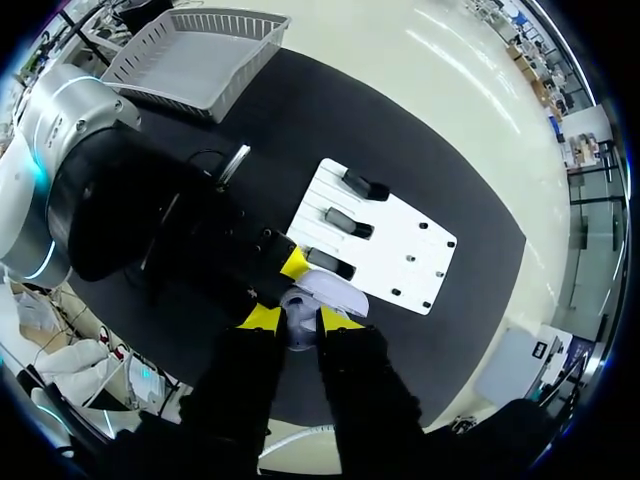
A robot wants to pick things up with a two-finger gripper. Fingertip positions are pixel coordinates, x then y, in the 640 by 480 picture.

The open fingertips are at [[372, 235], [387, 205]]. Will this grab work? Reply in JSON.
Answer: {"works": false, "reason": "slips"}

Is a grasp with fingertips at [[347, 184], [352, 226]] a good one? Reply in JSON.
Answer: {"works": false, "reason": "finger_hits_object"}

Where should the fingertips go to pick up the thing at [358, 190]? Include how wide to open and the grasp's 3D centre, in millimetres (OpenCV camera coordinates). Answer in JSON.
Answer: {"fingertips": [[358, 206], [373, 176]], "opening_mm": 54, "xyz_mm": [86, -64, 302]}

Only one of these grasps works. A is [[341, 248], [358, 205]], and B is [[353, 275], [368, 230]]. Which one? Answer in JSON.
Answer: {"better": "A", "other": "finger_hits_object"}

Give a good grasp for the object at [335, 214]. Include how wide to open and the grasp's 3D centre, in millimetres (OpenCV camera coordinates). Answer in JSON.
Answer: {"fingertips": [[337, 237], [349, 211]], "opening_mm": 42, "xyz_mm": [51, -13, 301]}

